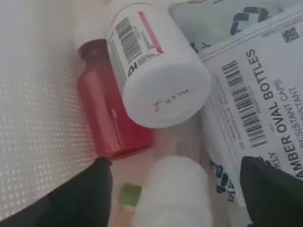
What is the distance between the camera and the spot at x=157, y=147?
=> 222 millimetres
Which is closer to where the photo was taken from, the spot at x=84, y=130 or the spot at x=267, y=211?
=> The spot at x=267, y=211
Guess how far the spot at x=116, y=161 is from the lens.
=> 227 millimetres
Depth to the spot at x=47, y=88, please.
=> 249 millimetres
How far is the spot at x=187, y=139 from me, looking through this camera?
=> 218 millimetres
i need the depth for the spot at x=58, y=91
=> 247 millimetres
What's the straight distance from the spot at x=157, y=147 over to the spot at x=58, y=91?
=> 101 millimetres
